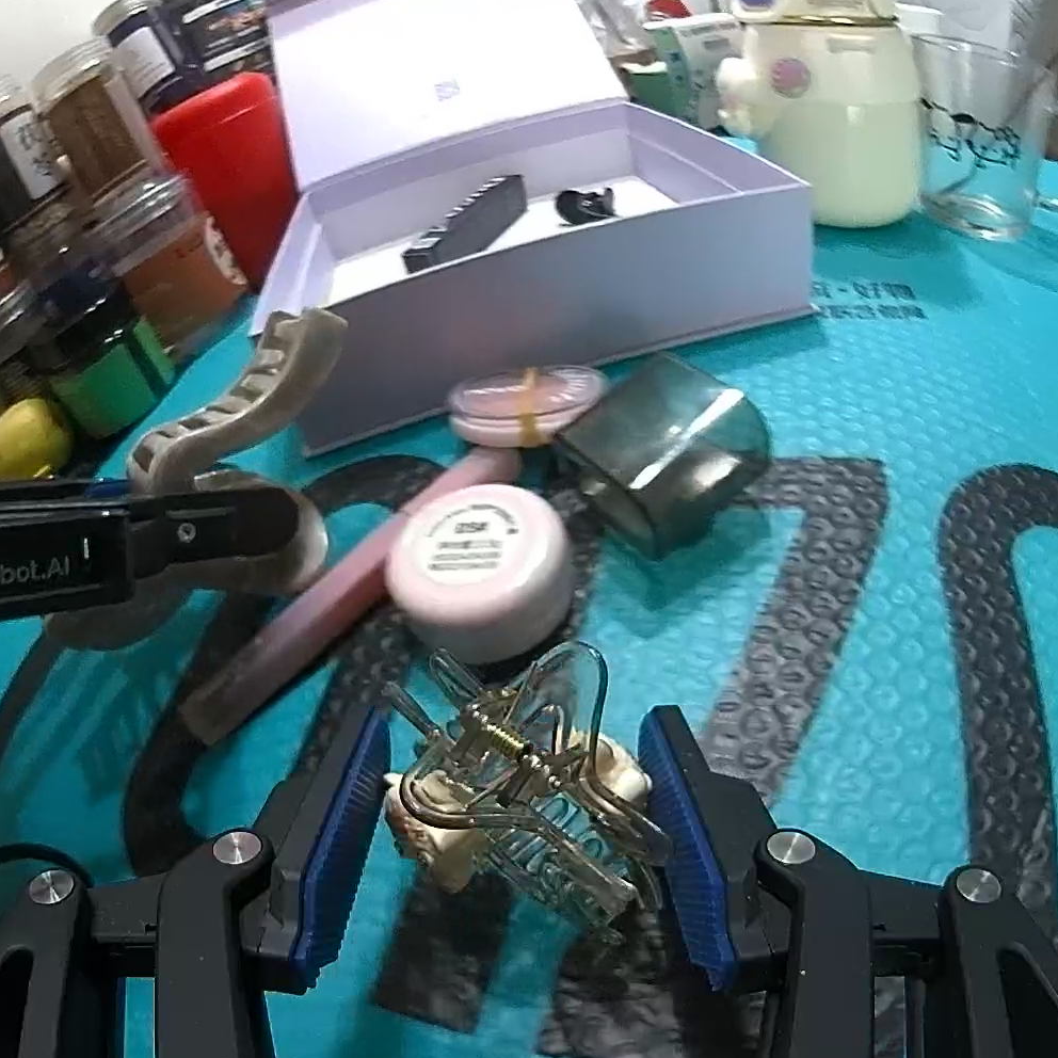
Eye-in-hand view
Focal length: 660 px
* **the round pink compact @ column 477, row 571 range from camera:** 164 millimeters
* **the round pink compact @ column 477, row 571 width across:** 47 millimeters
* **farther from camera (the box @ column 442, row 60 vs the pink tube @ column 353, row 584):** the box
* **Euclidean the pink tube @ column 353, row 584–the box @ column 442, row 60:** 386 millimeters
